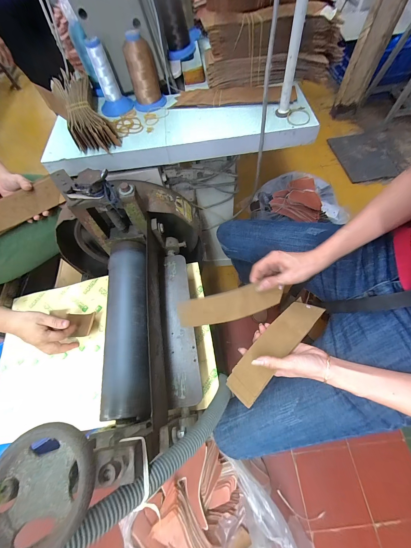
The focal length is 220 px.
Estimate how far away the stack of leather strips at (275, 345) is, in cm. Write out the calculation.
Edge pixels: (307, 304), (235, 396)
Physical size ≈ 22.0 cm
Size in the image = √((307 - 235)² + (396 - 304)²) = 117 px
Distance = focal length × physical size / size in the image = 220 × 22.0 / 117 = 41.4 cm
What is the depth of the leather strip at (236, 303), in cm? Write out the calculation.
Edge pixels: (179, 318), (283, 290)
Physical size ≈ 19.3 cm
Size in the image = √((283 - 179)² + (318 - 290)²) = 108 px
Distance = focal length × physical size / size in the image = 220 × 19.3 / 108 = 39.3 cm
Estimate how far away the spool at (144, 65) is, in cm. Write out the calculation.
Edge pixels: (132, 29), (153, 110)
Physical size ≈ 17.0 cm
Size in the image = √((153 - 132)² + (110 - 29)²) = 84 px
Distance = focal length × physical size / size in the image = 220 × 17.0 / 84 = 44.5 cm
